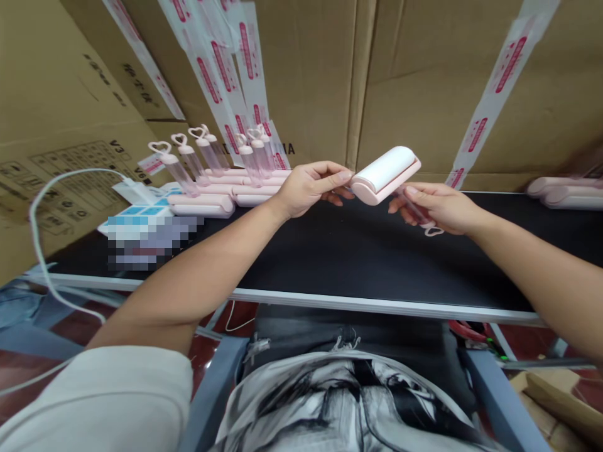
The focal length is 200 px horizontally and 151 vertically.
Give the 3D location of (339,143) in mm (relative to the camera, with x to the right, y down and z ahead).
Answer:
(88, -247, 442)

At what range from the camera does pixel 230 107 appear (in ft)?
1.38

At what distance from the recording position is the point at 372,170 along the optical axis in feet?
0.82

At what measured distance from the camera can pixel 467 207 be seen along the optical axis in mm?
231

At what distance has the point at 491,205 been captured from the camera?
511 mm

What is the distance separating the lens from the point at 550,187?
1.282 ft

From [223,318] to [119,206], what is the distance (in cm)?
80.1

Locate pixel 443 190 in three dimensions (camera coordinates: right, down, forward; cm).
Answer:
(19.3, -6.4, 25.0)

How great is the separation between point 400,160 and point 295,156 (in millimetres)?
292

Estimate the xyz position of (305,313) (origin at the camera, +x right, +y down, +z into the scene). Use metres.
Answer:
(0.012, 0.266, 0.463)

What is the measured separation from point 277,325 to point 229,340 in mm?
101

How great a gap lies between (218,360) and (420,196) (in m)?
0.51

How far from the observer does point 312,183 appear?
256 mm

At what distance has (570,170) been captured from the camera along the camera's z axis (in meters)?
0.38

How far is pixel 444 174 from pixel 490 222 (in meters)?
0.30

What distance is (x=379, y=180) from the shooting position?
0.818ft

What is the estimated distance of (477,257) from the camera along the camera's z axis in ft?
1.03

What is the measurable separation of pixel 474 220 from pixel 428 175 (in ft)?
0.99
